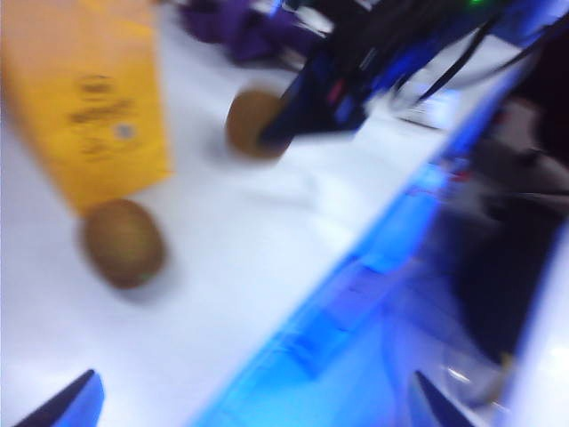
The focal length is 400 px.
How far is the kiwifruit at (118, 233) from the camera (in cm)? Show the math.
Real span ≈ 6.7 cm
Edges: (103, 204), (143, 282)
Span in the image = √((143 - 103)² + (282 - 204)²) = 88 px
Depth = focal length × real span / span in the image = 400 × 6.7 / 88 = 30.5 cm
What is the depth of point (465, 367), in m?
1.087
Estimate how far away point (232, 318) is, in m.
0.321
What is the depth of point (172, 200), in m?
0.379
